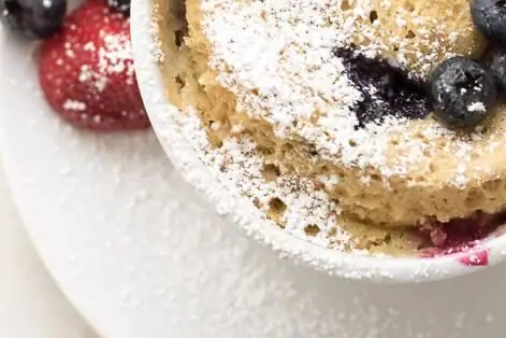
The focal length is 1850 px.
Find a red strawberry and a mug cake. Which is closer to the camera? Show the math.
Red strawberry: pixel (92, 71), depth ≈ 38.0 cm
Mug cake: pixel (391, 20), depth ≈ 33.4 cm
Compare the depths: 33.4 < 38.0
Answer: mug cake
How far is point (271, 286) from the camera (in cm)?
39.1
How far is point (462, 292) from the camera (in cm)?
38.8
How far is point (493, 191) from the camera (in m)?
0.331
